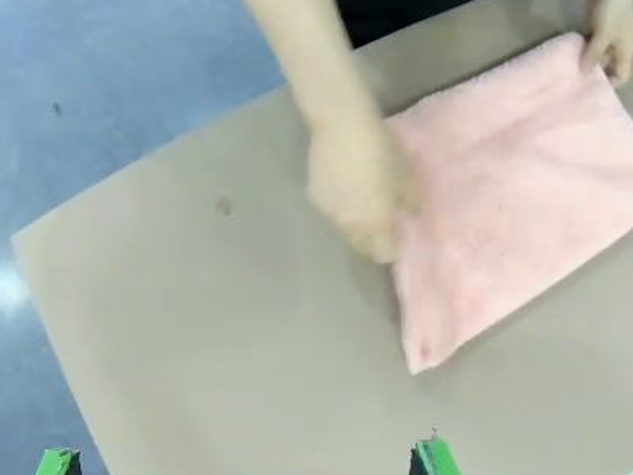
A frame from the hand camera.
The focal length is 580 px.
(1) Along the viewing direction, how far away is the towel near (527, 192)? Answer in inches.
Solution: The camera is 25.1in from the towel near (527, 192).
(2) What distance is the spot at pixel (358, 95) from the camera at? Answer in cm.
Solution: It's 49.6cm away.
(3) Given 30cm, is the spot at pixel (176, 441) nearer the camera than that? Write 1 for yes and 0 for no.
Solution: 0
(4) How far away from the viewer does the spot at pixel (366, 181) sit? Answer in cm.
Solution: I'd estimate 51.0cm.
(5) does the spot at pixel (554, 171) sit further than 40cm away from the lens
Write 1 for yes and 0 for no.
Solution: 1
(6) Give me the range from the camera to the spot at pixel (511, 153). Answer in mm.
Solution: Roughly 649mm.
